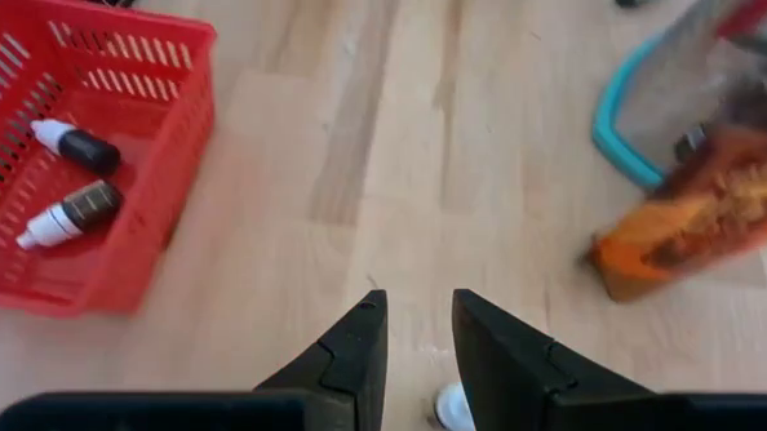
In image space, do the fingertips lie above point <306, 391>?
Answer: yes
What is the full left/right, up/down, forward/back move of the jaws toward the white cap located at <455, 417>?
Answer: 0.7 inches to the right, 2.6 inches down, 1.1 inches forward
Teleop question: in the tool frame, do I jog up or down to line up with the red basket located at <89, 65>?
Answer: up
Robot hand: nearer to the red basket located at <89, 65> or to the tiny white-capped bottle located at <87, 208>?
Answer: the tiny white-capped bottle
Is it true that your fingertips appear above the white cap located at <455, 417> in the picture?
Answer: yes
